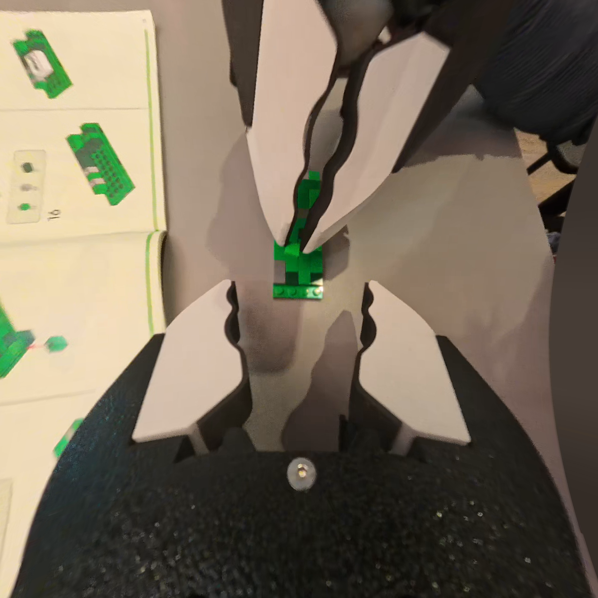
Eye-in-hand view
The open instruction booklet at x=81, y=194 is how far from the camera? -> Approximately 16.1 centimetres
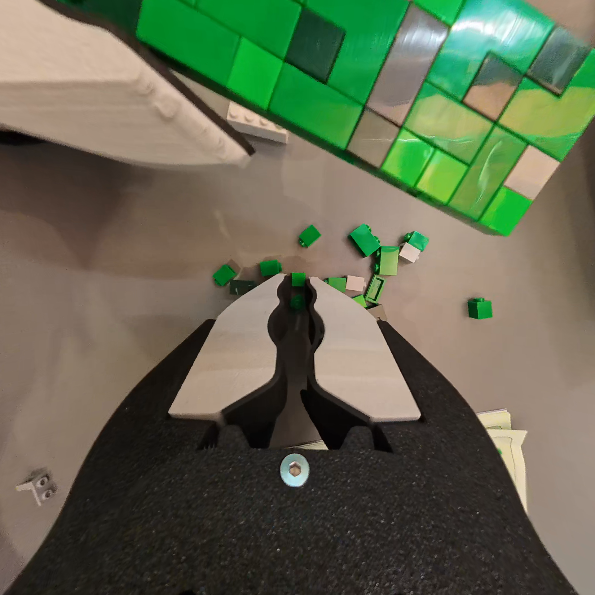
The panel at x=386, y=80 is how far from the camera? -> Approximately 4.5 centimetres
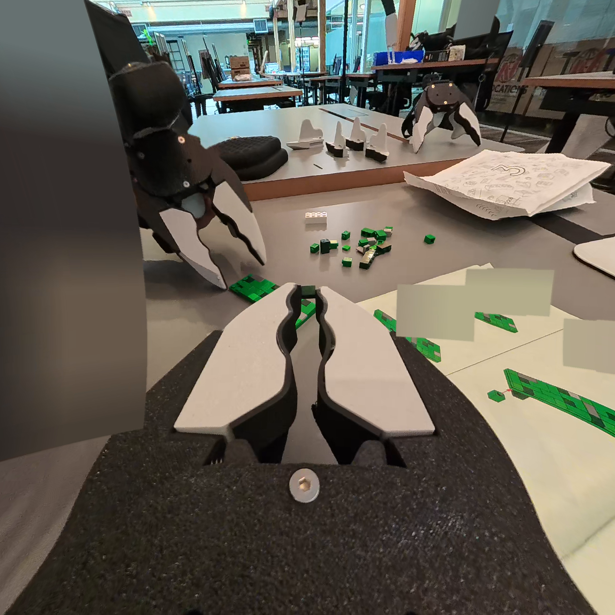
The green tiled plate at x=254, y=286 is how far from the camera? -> Approximately 27.3 centimetres
